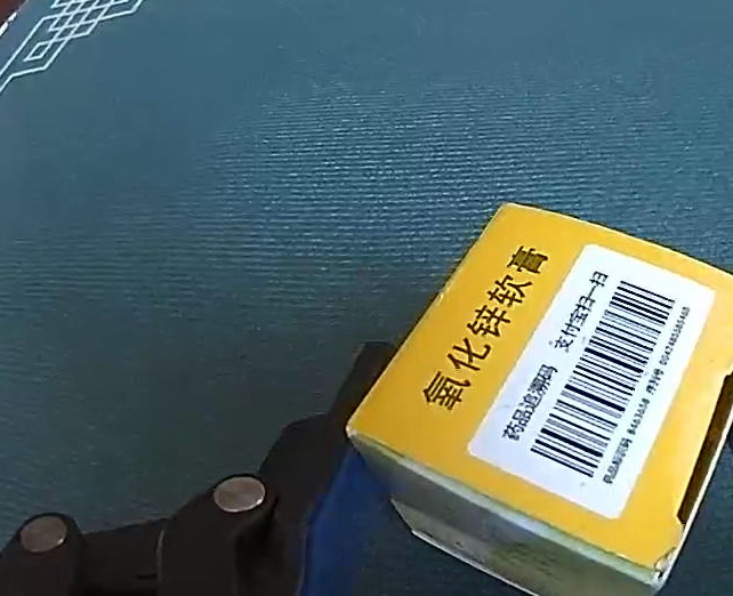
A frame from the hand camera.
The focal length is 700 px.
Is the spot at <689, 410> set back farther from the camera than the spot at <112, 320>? No
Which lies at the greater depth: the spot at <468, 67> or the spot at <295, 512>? spot at <468, 67>
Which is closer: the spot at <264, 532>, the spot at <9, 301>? spot at <264, 532>
